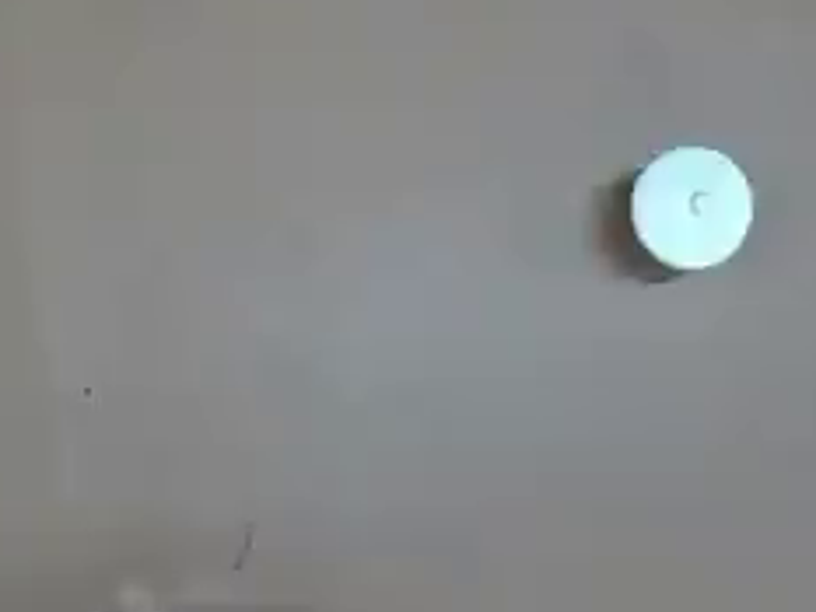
- How much jaw opening does the small white bottle require (m)?
- About 0.054 m
